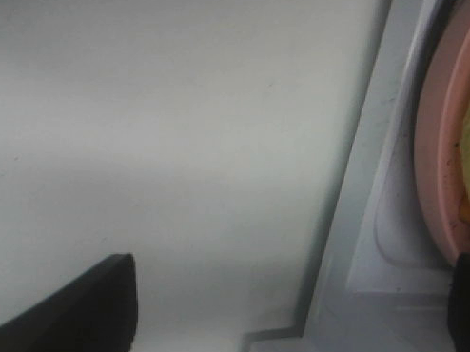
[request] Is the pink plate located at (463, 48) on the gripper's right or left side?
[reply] right
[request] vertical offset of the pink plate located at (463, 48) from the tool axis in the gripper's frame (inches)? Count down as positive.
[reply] -1.7
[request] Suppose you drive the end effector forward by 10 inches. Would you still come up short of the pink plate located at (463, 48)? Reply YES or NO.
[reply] NO.
